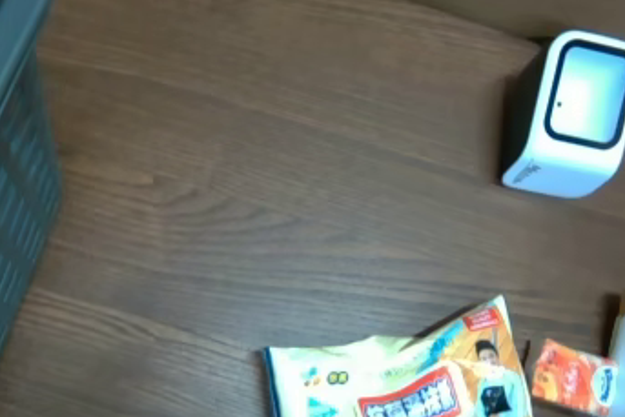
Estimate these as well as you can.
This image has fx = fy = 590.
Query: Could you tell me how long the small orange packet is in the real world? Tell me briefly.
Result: Somewhere around 78 mm.
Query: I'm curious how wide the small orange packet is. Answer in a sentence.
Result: I'd put it at 50 mm.
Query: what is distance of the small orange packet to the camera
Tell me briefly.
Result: Somewhere near 513 mm.
